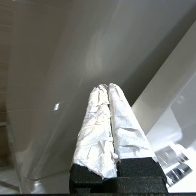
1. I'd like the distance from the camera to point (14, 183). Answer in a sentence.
I'd estimate 58.6 centimetres.
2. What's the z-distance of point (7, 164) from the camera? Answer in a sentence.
Its depth is about 61.1 centimetres.
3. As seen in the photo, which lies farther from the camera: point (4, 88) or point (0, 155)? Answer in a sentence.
Point (0, 155) sits farther back.
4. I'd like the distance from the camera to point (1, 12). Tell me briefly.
Depth: 29.4 centimetres.
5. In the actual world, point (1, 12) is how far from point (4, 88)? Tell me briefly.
17.8 centimetres or so.
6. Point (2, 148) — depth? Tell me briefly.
58.2 centimetres, roughly.
